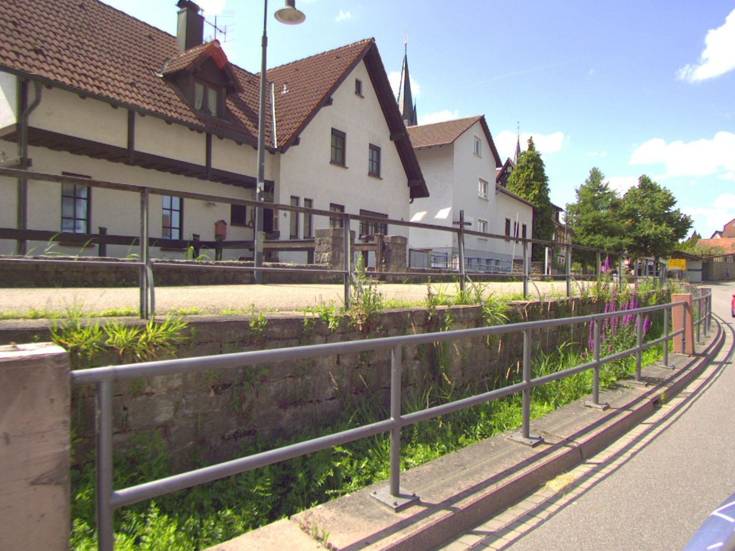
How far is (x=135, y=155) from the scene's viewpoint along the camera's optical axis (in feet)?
38.1

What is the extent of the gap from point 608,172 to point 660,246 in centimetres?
1371

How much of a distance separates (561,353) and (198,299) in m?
5.92

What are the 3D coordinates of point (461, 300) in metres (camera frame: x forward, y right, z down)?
(6.29, 1.20, 0.31)

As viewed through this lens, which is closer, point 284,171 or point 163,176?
point 163,176

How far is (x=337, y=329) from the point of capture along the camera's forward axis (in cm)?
440

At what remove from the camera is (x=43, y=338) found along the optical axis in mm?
2937

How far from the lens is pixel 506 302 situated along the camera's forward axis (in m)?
6.10

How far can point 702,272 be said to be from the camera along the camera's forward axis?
7372 cm

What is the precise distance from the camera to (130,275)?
21.0ft

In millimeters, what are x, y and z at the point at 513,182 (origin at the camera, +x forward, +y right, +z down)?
(48267, 14194, -8768)

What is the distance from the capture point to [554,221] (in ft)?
156

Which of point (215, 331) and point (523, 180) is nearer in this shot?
point (215, 331)

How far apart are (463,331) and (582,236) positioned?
68.6m

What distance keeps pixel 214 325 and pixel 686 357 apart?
8.69m

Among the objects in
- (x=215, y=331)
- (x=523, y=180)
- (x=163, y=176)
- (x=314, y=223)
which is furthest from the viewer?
(x=523, y=180)

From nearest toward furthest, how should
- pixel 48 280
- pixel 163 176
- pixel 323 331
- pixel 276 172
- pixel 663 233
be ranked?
pixel 323 331 < pixel 48 280 < pixel 163 176 < pixel 276 172 < pixel 663 233

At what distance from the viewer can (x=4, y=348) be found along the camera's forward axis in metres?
2.80

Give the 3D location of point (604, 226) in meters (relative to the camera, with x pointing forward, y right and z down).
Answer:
(67.84, 32.07, -6.37)

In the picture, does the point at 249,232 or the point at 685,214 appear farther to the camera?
the point at 685,214

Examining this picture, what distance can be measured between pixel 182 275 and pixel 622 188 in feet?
246

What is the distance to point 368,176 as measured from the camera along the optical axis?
19964mm

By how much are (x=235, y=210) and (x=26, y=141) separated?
6.92 m
